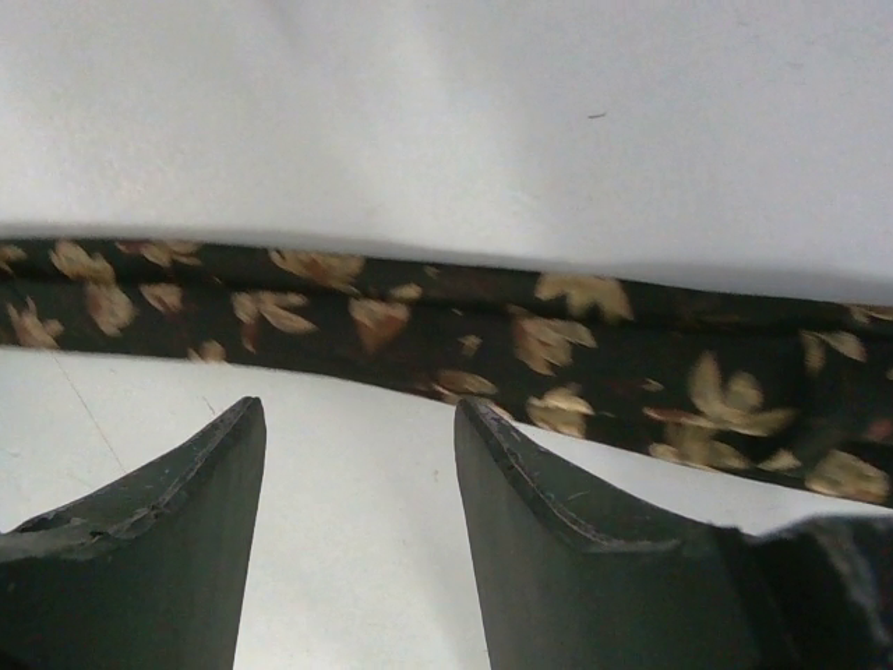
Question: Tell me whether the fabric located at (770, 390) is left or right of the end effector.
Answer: To center on the fabric located at (770, 390), the arm must translate right.

